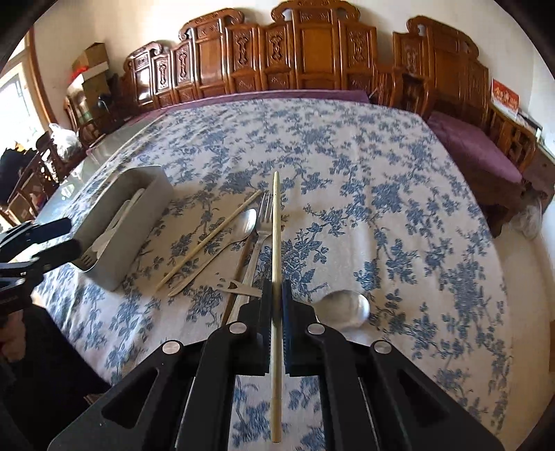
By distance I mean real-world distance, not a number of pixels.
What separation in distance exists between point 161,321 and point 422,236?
13.01 inches

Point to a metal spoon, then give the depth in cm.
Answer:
(243,226), 27.0 cm

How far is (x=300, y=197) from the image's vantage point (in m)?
0.292

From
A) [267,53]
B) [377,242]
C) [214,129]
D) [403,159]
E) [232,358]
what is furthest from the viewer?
[267,53]

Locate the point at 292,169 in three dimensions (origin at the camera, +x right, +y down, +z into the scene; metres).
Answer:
(0.026, -0.105, 0.337)

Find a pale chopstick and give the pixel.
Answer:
(276,226)

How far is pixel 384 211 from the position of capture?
0.862ft

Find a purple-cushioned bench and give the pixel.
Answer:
(475, 149)

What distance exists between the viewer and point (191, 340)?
0.184 metres

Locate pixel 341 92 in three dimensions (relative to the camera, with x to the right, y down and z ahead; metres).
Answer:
(0.360, -0.789, 0.957)

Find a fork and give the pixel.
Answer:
(264, 212)

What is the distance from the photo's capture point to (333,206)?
0.276m

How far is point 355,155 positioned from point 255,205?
208mm

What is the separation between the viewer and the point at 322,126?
1.441 ft

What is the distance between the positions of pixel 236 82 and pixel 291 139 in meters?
1.111

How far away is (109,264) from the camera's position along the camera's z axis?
20.9 cm

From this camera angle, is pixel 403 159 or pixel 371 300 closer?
pixel 371 300

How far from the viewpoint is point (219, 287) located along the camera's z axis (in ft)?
0.723

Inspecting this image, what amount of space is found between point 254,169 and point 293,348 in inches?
12.49

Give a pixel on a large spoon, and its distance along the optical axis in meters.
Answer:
[343,307], 0.186 meters

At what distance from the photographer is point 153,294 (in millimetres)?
219

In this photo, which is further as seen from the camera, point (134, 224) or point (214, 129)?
point (214, 129)

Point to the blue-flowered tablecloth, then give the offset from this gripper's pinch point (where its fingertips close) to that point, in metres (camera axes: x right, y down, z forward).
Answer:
(382,173), offset (0.173, -0.136, 0.183)
